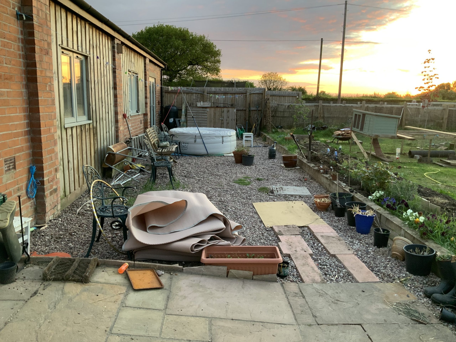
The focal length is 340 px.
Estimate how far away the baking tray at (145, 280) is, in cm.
288.5
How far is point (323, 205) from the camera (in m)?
5.348
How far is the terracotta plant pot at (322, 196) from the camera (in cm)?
569.5
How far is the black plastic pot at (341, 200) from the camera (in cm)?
521.9
